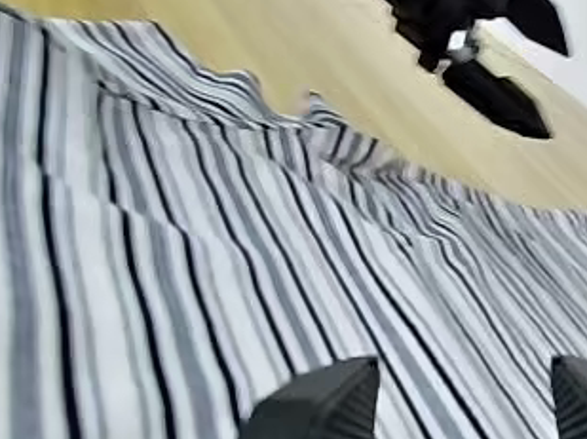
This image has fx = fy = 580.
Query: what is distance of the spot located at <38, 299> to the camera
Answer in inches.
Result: about 7.7 inches
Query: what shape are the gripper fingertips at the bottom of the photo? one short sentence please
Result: they're chunky and blocky, with an angled, ridged look.
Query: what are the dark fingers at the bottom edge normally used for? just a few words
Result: gripping and picking things up
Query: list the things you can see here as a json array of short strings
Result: ["striped cloth", "light wooden surface", "dark gripper fingers", "black object at the top right"]
